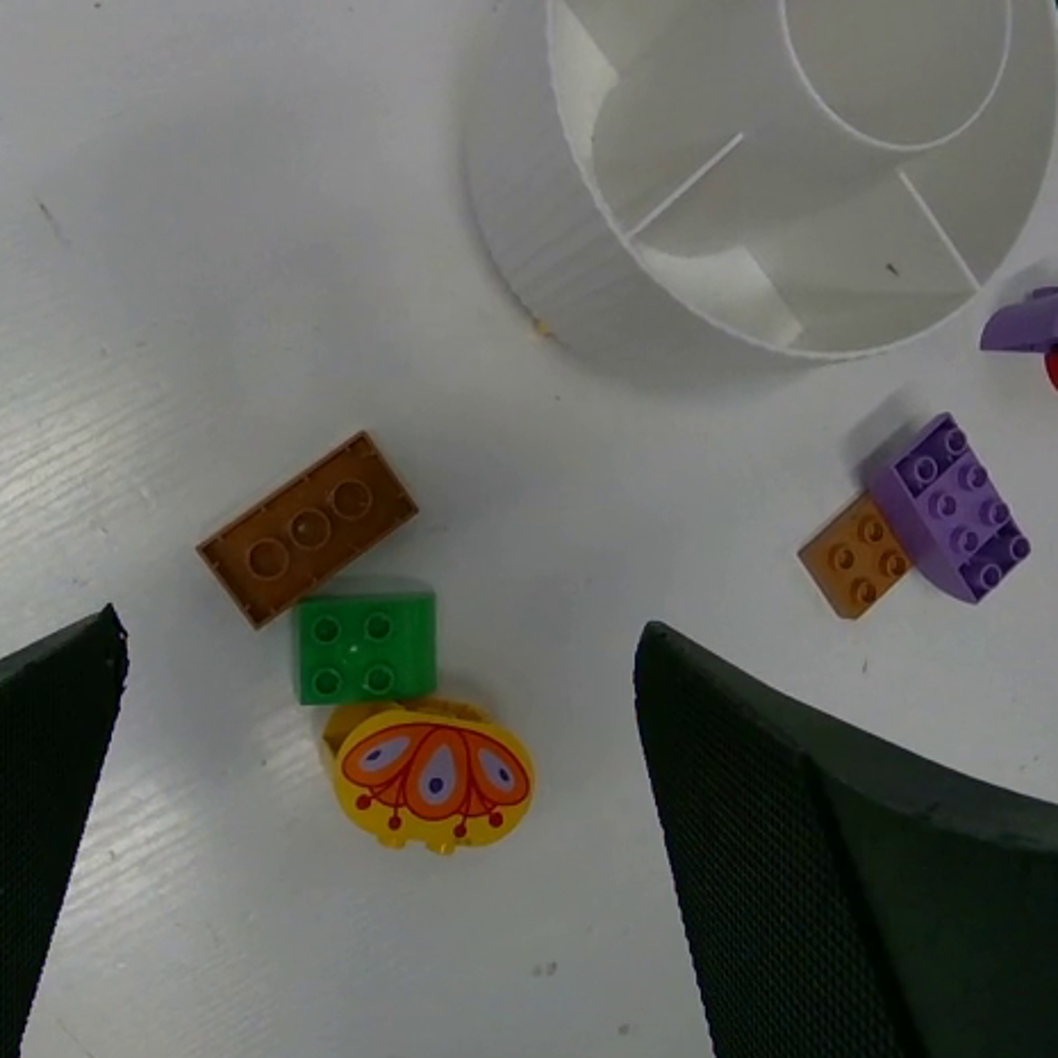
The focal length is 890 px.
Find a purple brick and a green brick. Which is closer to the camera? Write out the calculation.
Purple brick: pixel (940, 501), depth ≈ 30.6 cm
Green brick: pixel (362, 647), depth ≈ 27.4 cm
Depths: 27.4 < 30.6
Closer: green brick
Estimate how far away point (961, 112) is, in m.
0.208
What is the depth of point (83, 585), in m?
0.273
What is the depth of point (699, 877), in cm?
11.6
